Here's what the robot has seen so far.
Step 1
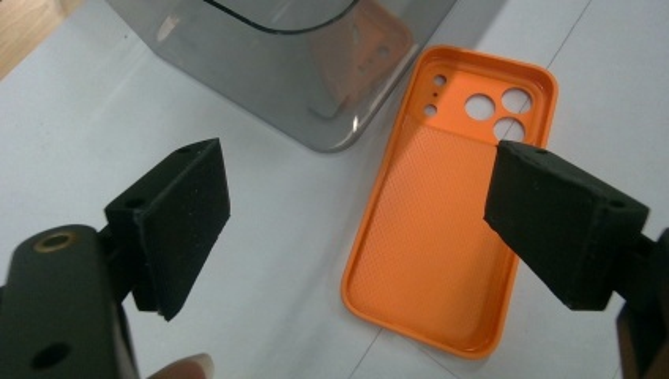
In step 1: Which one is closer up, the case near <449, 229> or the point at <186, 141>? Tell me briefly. the case near <449, 229>
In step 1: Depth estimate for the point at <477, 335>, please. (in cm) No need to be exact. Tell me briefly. It's roughly 16 cm from the lens.
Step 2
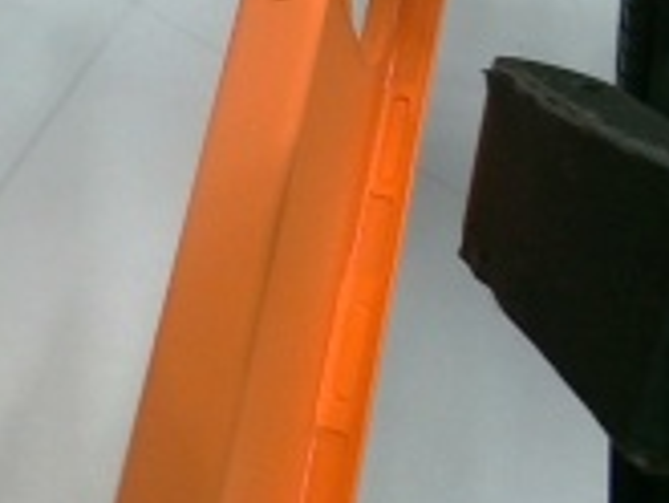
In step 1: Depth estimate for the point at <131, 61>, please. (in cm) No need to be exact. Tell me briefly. Its depth is about 23 cm.
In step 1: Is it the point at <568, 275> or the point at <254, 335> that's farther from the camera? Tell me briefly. I think the point at <254, 335>.
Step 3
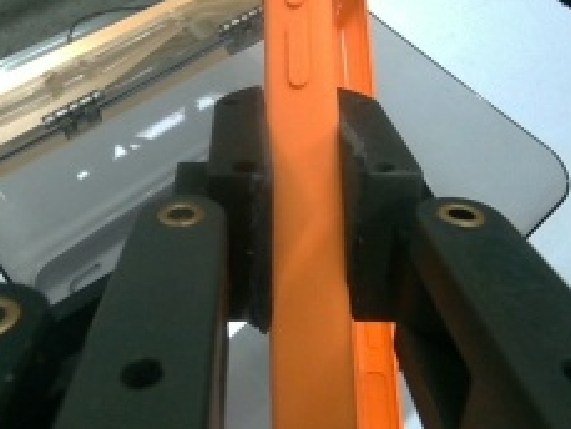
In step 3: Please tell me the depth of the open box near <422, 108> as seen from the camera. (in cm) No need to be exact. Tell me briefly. I'd estimate 31 cm.
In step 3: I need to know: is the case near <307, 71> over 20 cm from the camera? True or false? false
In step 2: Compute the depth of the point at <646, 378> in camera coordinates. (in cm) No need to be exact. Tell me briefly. About 8 cm from the camera.
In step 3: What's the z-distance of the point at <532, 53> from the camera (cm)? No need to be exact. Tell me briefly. Estimated at 45 cm.
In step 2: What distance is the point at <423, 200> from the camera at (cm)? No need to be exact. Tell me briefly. Maybe 32 cm.
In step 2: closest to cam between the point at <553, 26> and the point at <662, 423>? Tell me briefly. The closer one is the point at <662, 423>.
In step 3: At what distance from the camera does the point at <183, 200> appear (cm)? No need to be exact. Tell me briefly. It's 8 cm away.
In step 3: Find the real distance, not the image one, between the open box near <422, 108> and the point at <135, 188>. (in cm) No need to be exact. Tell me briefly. Just about 18 cm.
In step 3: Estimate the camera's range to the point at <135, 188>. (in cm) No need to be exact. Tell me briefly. Depth: 33 cm.
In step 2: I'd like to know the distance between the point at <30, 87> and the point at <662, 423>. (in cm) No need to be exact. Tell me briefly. Around 22 cm, point to point.
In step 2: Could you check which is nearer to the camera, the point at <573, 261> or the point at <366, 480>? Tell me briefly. The point at <573, 261>, it seems.
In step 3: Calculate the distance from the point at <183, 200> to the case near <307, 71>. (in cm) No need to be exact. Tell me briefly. About 4 cm.
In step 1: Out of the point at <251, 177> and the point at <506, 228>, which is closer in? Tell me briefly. The point at <506, 228>.
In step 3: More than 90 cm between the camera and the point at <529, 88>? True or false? false
